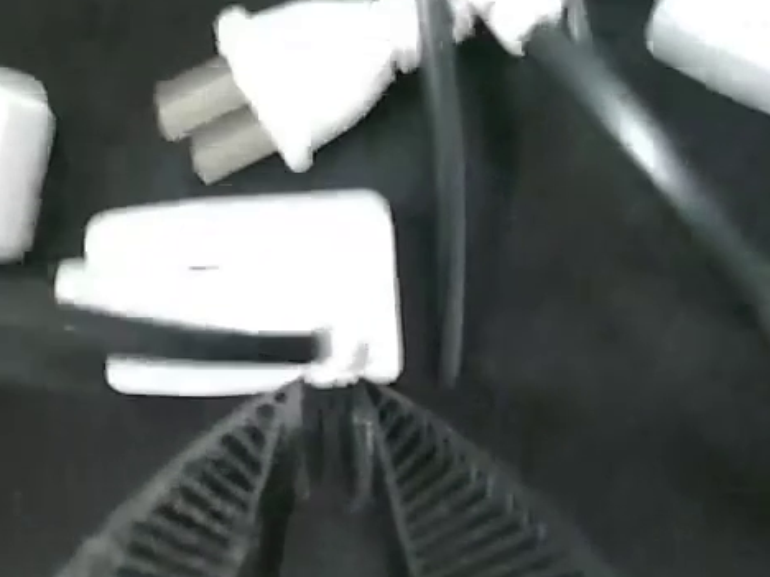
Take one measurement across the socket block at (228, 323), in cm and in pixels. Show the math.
True size ≈ 3.6 cm
Edges: (220, 196), (234, 394)
Size in pixels = √((234 − 220)² + (394 − 196)²) = 198 px
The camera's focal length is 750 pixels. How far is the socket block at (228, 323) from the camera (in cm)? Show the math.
Distance from the camera = focal length × true size / size in pixels = 750 × 3.6 / 198 = 13.6 cm
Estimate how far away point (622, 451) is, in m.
0.139
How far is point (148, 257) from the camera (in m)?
0.131
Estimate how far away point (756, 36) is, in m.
0.112
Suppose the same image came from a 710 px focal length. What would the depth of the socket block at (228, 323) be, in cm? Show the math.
Distance from the camera = focal length × true size / size in pixels = 710 × 3.6 / 198 = 12.9 cm
